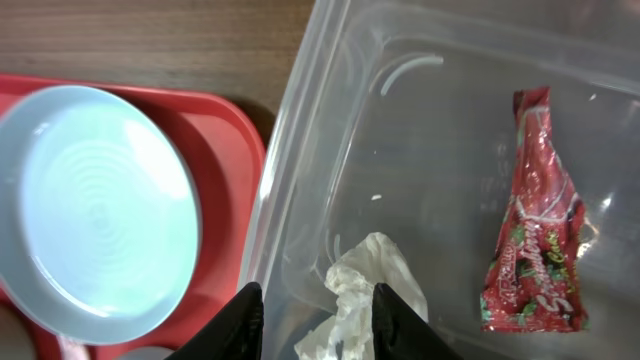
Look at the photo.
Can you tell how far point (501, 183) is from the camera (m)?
0.186 m
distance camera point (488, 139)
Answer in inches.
7.3 in
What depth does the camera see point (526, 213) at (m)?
0.171 m
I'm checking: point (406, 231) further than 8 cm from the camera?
Yes
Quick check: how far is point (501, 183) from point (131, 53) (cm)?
25.7 cm
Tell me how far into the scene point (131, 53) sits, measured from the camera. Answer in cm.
22.7 cm
